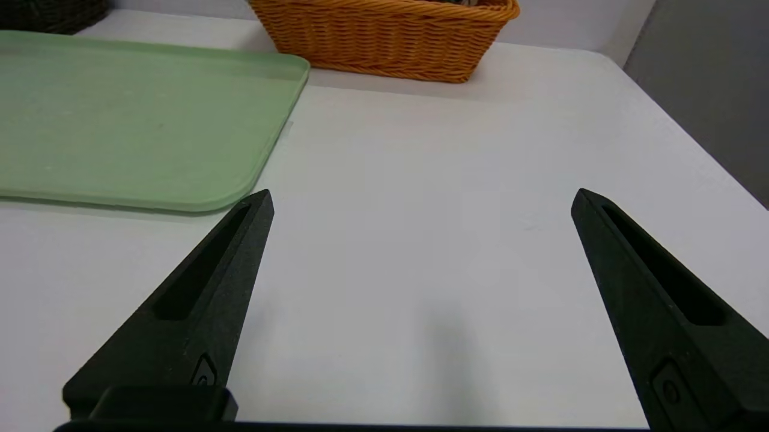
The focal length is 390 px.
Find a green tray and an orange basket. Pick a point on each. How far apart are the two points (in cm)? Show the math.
Green tray: pixel (142, 122), depth ≈ 33.2 cm
Orange basket: pixel (417, 39), depth ≈ 40.6 cm
Gap across the image ≈ 26.3 cm
Depth gap = 40.6 - 33.2 = 7.4 cm
Distance = √(gap across the image² + depth gap²) = √(26.3² + 7.4²) = 27.3 cm
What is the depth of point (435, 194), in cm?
29.1
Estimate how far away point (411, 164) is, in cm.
31.8
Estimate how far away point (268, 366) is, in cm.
18.7
